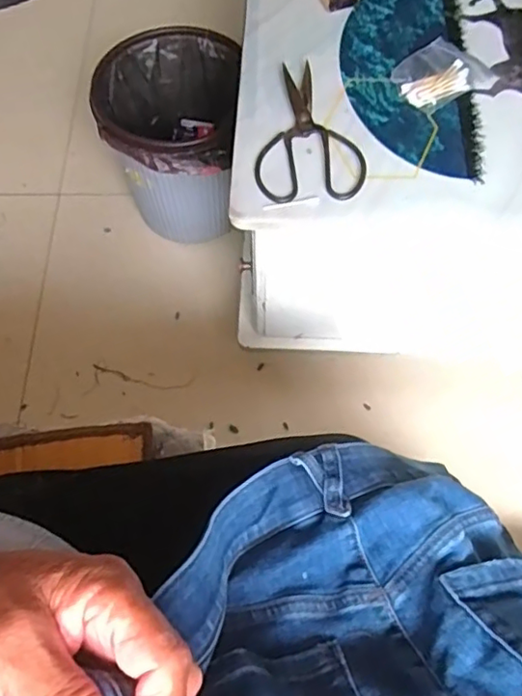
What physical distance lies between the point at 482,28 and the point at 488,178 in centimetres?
24.6

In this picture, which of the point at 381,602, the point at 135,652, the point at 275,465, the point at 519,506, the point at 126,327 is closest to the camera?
the point at 135,652

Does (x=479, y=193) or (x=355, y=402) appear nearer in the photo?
(x=479, y=193)

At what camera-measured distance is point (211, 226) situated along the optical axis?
106.5cm

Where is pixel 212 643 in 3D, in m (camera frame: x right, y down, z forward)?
(-0.027, 0.165, 0.333)

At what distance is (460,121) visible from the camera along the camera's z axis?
0.680m

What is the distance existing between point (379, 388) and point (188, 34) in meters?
0.615

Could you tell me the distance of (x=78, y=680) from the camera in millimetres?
228

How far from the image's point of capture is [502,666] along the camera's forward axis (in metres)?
0.341

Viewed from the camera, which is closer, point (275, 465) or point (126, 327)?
point (275, 465)

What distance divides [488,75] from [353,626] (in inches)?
25.10

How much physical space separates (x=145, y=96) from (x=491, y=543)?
880 mm

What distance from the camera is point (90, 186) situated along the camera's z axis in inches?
44.61

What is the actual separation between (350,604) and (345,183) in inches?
16.79

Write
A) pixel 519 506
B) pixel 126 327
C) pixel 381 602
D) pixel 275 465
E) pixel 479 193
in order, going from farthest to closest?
1. pixel 126 327
2. pixel 519 506
3. pixel 479 193
4. pixel 275 465
5. pixel 381 602

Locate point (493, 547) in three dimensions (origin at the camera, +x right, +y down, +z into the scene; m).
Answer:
(0.172, 0.148, 0.440)

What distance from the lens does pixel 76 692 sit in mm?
224

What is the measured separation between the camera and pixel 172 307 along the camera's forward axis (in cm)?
103.7

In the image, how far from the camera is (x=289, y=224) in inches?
25.13

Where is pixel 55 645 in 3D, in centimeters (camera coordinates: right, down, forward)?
(-7.9, 11.5, 23.1)

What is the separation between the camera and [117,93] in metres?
0.978

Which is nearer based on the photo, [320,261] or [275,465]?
[275,465]

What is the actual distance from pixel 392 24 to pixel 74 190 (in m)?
0.646
